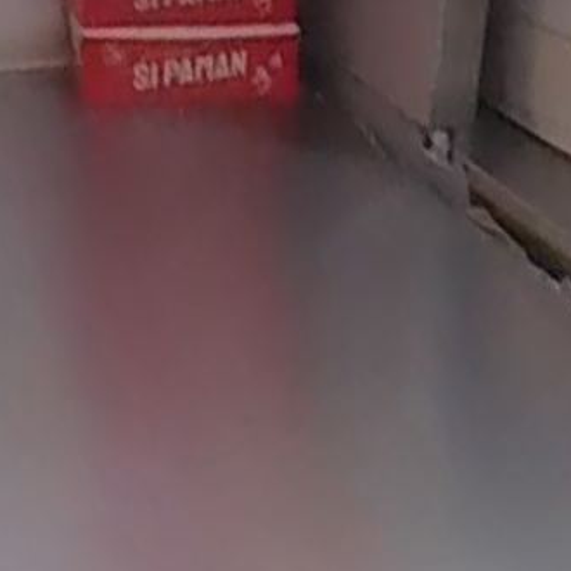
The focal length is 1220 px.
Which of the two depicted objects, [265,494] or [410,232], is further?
[265,494]

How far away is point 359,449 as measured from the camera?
110.7 centimetres

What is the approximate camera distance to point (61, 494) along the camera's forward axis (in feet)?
4.274

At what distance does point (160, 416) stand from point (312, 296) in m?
0.228

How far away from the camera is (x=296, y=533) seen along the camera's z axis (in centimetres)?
117.2

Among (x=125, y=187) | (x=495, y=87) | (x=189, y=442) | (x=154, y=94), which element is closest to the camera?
(x=495, y=87)

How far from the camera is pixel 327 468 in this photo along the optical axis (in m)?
1.152

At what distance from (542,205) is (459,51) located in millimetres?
117

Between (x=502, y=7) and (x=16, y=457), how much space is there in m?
0.738

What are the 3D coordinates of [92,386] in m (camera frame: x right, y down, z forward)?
(-0.198, 0.104, 1.250)

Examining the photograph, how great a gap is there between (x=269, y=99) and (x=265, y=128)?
0.115 ft

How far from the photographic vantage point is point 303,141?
1008mm

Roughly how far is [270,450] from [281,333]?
128 millimetres

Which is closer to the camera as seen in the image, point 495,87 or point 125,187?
point 495,87

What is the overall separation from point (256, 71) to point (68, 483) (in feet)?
1.814

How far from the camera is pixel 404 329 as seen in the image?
3.399 feet

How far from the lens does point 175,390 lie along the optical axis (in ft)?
4.102

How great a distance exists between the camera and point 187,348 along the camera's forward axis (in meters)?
1.218

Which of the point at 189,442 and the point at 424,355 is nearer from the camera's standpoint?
the point at 424,355

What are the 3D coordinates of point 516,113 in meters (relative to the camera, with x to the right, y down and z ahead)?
(0.155, -0.115, 0.817)

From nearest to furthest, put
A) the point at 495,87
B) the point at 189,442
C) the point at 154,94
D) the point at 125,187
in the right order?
the point at 495,87 < the point at 154,94 < the point at 125,187 < the point at 189,442

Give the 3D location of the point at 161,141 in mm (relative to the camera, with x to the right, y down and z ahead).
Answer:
(-105, -123, 1041)

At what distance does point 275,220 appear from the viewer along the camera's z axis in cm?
108.8
